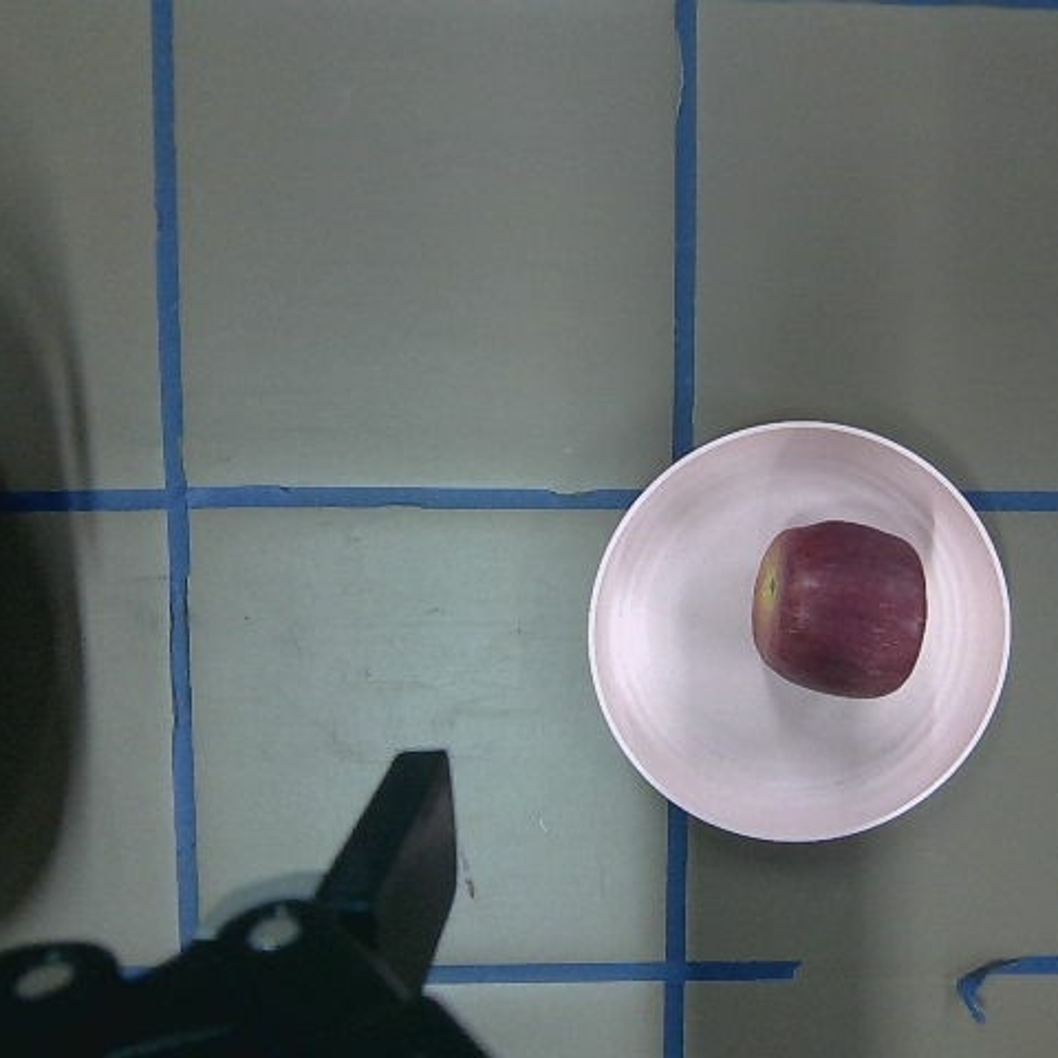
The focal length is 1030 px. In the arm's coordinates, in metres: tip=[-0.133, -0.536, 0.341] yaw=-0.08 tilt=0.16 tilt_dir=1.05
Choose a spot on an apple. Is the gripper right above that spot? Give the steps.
Apple: pixel (840, 585)
Spot straight below the gripper: (680, 562)
Gap right in the image: about 0.062 m
Gap up in the image: about -0.003 m
Image right, in the arm's axes = (cos(yaw), sin(yaw)) = (cos(-0.08), sin(-0.08)) = (0.997, -0.080)
Image up, in the arm's axes = (-sin(yaw), cos(yaw)) = (0.080, 0.997)
Move = gap right * image right + gap up * image up = 0.062 * (0.997, -0.080) + (-0.003) * (0.080, 0.997) = (0.062, -0.008) m
New position = tip + move = (-0.133, -0.536) + (0.062, -0.008) = (-0.071, -0.544) m
Length of the move = sqrt(0.062^2 + (-0.008)^2) = 0.063 m
Lined up (within 0.02 m)? 0.063 >= 0.02, so no
